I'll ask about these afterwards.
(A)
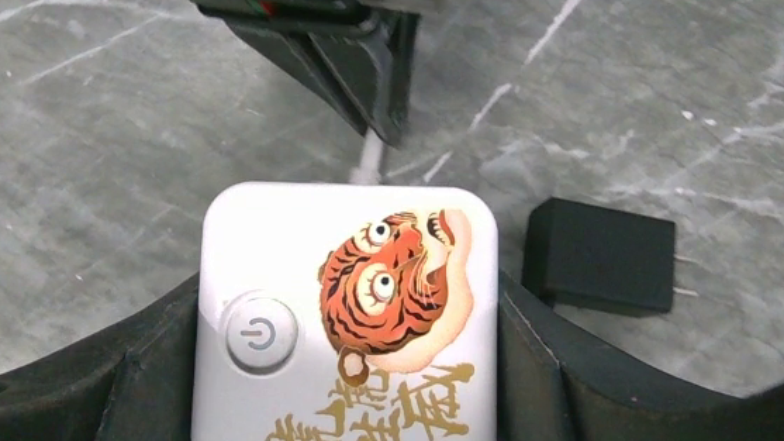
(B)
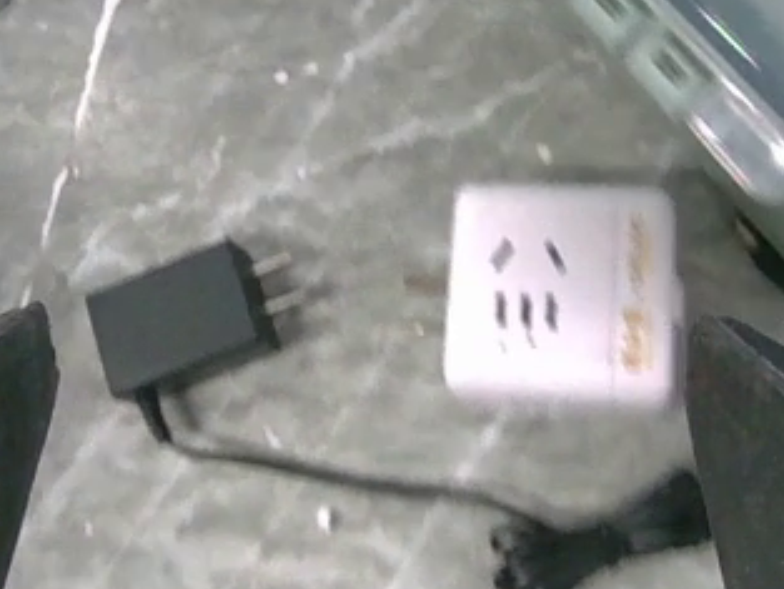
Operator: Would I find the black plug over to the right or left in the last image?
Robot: left
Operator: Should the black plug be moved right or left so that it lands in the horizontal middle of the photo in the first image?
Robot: left
